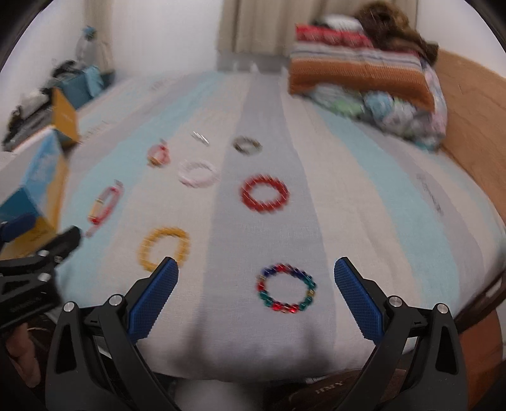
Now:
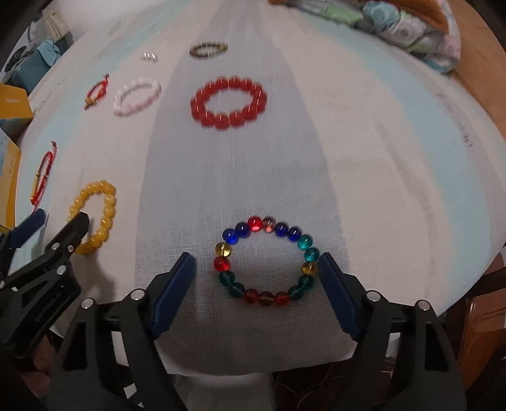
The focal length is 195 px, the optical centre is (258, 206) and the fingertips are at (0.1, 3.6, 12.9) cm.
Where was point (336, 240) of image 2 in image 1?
[327, 281]
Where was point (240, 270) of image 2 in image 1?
[271, 291]
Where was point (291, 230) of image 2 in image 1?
[301, 273]
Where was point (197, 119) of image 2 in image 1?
[244, 202]
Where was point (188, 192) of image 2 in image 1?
[241, 246]
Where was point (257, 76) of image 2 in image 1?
[283, 177]
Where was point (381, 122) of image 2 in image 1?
[364, 212]
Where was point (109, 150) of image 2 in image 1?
[180, 208]
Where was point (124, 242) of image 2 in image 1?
[196, 270]
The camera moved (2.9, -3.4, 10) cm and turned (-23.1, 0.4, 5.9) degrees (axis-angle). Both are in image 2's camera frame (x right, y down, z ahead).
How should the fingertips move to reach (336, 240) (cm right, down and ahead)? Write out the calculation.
In image 1: (327, 281)
Lens distortion: too large to triangulate
Depth ≈ 12.7 cm
Right of the camera ≈ 5.4 cm
Down from the camera ≈ 2.4 cm
From the fingertips = (right, down, depth) − fingertips = (5.4, 2.4, 12.7) − (0.1, 3.6, 12.9) = (5.3, -1.2, -0.2) cm
If I closed now, would that point be between the fingertips? no
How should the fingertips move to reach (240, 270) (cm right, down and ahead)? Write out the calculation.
In image 1: (271, 291)
Lens distortion: too large to triangulate
Depth ≈ 11.9 cm
Right of the camera ≈ -1.2 cm
Down from the camera ≈ 4.1 cm
From the fingertips = (right, down, depth) − fingertips = (-1.2, 4.1, 11.9) − (0.1, 3.6, 12.9) = (-1.3, 0.5, -1.0) cm
If I closed now, would that point be between the fingertips? yes
